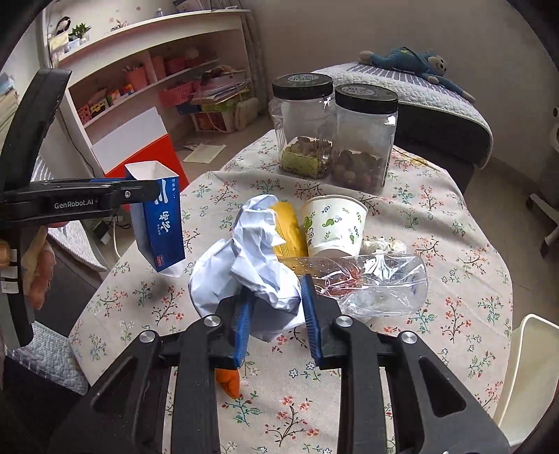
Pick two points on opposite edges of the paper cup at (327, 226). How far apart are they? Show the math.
Physical size ≈ 7.3 cm
Endpoints: (303, 228), (364, 225)
Apparent size = sqrt((364 - 303)^2 + (228 - 225)^2) = 61 px
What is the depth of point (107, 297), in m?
0.249
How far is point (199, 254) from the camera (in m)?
0.287
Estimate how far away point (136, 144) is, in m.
0.522
